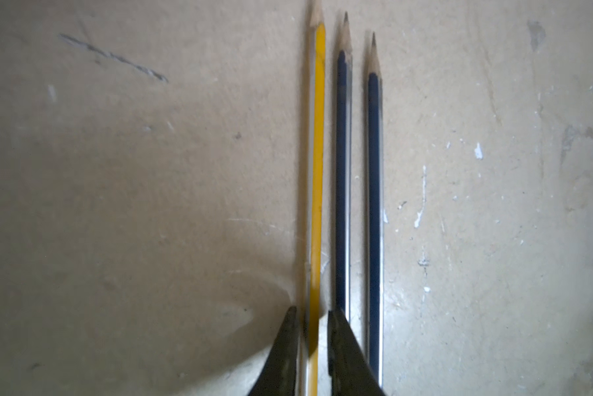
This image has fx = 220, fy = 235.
1. Move the jaws to point at the yellow pencil seen at (x=317, y=26): how far each way? A rough figure will do.
0 cm to the right, 11 cm up
2. How far ahead along the tool axis is the yellow pencil seen at (x=317, y=26) from the TCP? A rough figure will do.
approximately 5 cm
